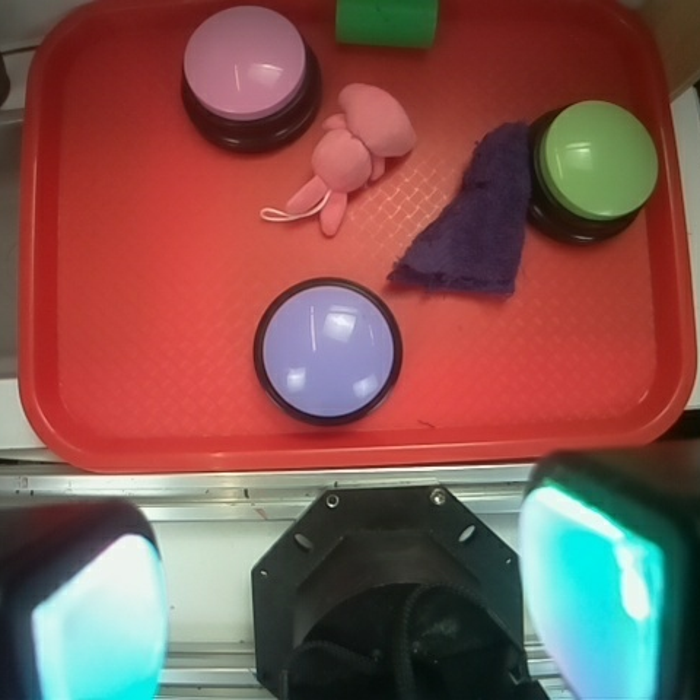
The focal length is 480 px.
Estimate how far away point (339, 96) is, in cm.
29.6
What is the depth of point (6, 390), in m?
0.283
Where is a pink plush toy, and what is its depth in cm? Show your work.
Position in the image: (372, 131)
Opposite edges: (313, 214), (392, 97)
Size in the image = √((392 - 313)² + (214 - 97)²) = 141 px
Real size ≈ 7.9 cm
Distance = focal length · real size / size in the image = 480 · 7.9 / 141 = 26.9 cm
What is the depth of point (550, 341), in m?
0.295
